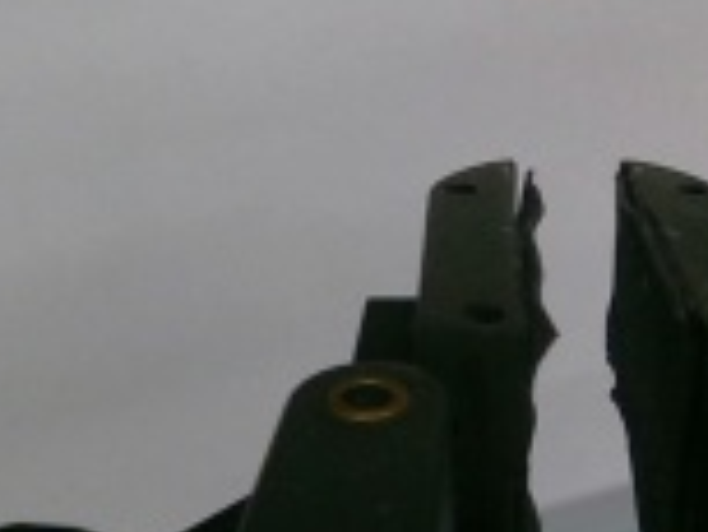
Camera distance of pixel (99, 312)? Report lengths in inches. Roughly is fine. 8in
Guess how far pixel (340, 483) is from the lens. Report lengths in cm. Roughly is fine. 7cm
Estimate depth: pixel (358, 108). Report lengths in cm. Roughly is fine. 22cm
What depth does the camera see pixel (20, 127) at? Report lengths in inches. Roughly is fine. 8in
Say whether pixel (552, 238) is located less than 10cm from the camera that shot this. no
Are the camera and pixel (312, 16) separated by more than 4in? yes
